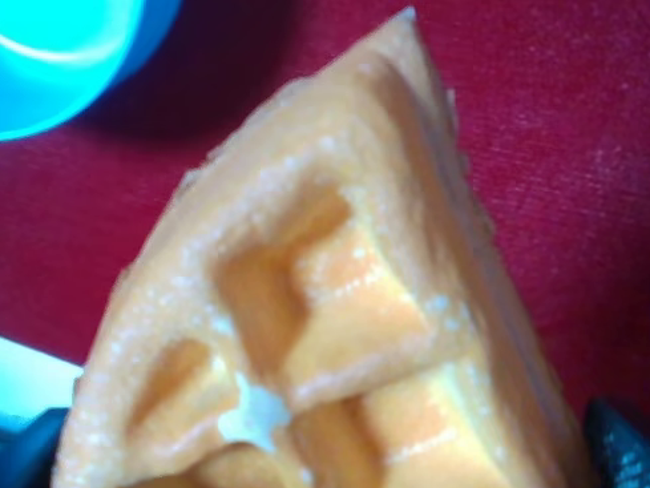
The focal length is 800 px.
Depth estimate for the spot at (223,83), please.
26.4 centimetres.
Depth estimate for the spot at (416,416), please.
9.4 centimetres.
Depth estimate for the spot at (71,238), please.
29.7 centimetres.
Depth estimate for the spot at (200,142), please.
27.3 centimetres.
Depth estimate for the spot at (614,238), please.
26.0 centimetres.
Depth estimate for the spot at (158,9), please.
22.2 centimetres.
